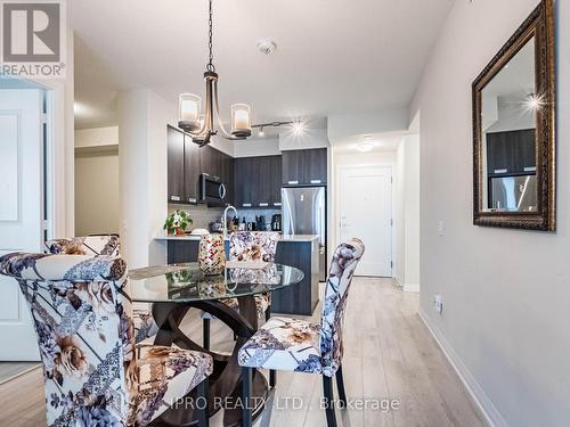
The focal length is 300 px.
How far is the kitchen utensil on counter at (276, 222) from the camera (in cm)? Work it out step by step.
Endpoints: (276, 213), (276, 231)
Physical size ≈ 33.5 cm
Size in the image = 231 - 213 = 18 px
Depth = focal length · physical size / size in the image = 300 · 33.5 / 18 = 558.3 cm
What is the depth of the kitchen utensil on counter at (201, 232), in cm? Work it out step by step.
Endpoints: (190, 232), (209, 232)
Physical size ≈ 24.9 cm
Size in the image = 209 - 190 = 19 px
Depth = focal length · physical size / size in the image = 300 · 24.9 / 19 = 393.2 cm
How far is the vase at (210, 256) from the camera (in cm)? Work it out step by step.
Endpoints: (212, 233), (211, 275)
Physical size ≈ 26.0 cm
Size in the image = √((212 - 211)² + (275 - 233)²) = 42 px
Depth = focal length · physical size / size in the image = 300 · 26.0 / 42 = 185.7 cm
